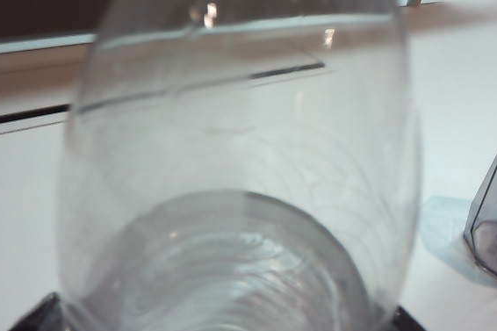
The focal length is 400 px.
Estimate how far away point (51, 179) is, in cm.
29.0
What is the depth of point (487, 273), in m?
0.263
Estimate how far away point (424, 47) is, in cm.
57.6
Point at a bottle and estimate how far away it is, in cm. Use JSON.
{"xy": [240, 156], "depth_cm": 30.1}
